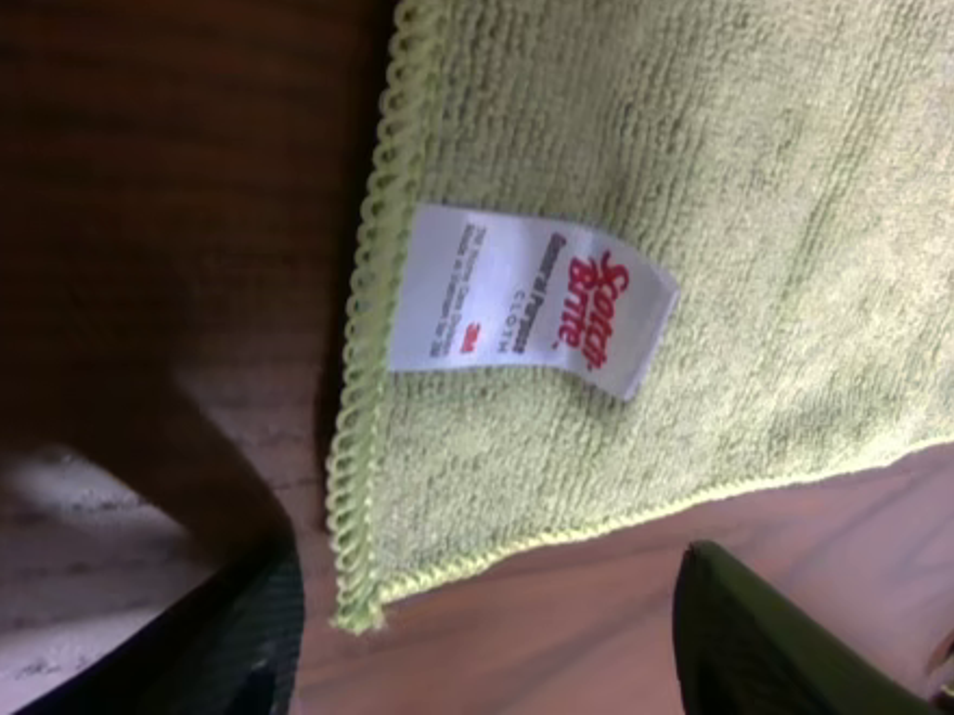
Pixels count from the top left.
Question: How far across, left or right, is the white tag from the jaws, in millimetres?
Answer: right 7

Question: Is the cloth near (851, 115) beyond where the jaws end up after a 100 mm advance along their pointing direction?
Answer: no

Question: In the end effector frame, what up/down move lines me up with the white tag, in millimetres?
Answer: up 36

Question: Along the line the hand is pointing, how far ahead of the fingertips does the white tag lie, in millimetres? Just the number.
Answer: 13

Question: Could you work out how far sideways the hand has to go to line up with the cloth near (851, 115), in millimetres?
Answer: right 63

